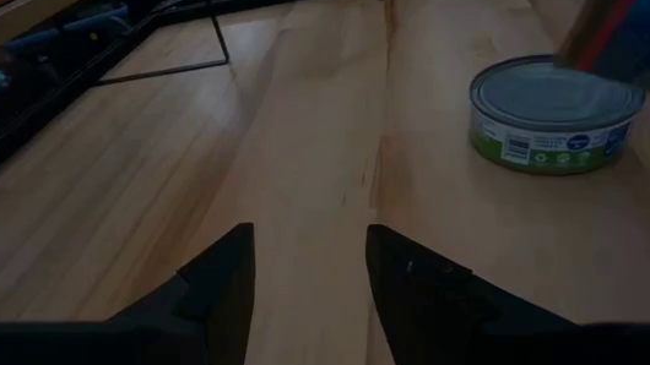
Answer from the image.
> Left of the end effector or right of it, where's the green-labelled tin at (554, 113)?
right
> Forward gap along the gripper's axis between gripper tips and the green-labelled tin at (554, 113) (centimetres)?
11.4cm
